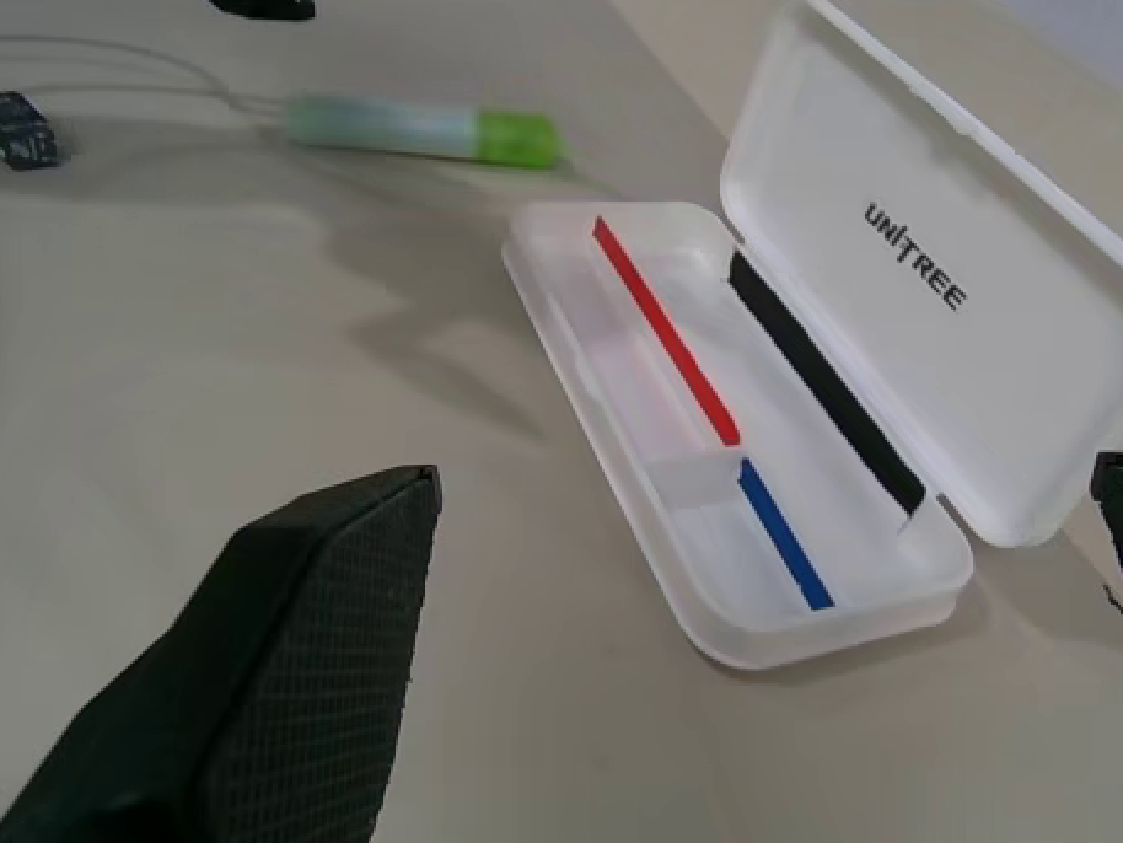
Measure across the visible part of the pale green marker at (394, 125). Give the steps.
Actual size ≈ 11.6 cm
Opposite edges: (281, 114), (562, 143)
Size in the image = sqrt((562 - 281)^2 + (143 - 114)^2) = 282 px
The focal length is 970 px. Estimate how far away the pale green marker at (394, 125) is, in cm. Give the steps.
Depth = focal length * actual size / size in the image = 970 * 11.6 / 282 = 39.9 cm
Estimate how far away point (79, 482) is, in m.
0.24
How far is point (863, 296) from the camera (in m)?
0.32
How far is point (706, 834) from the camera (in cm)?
20.0
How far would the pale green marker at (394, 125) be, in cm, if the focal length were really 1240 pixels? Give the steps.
Depth = focal length * actual size / size in the image = 1240 * 11.6 / 282 = 51.0 cm
